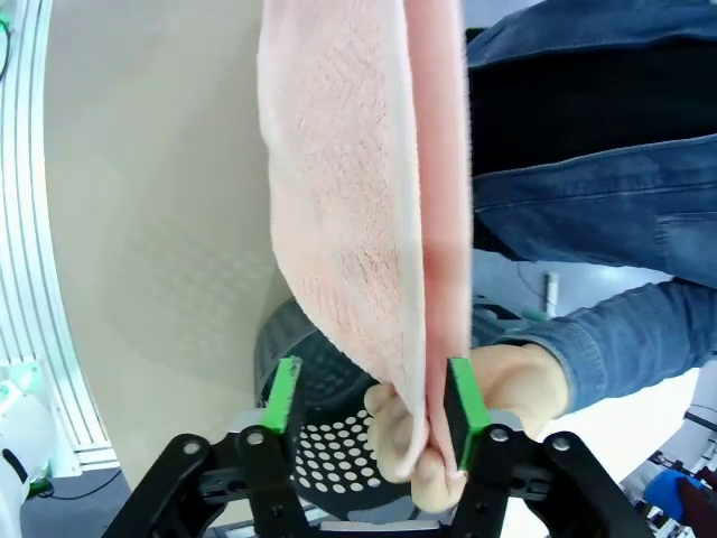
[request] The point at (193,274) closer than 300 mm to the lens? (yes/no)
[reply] No
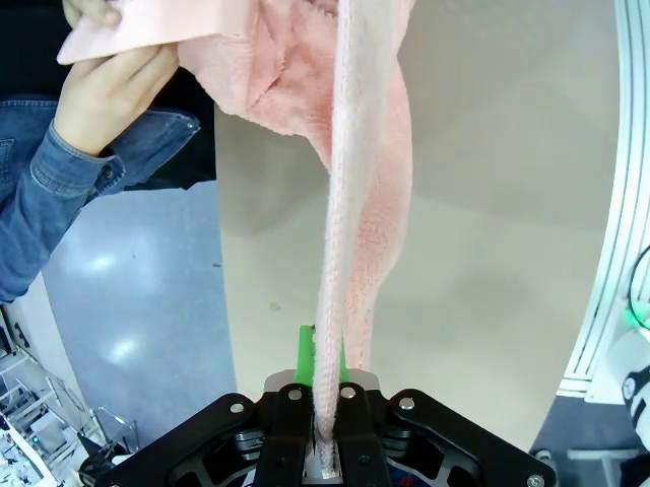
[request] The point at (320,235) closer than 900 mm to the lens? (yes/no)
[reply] Yes
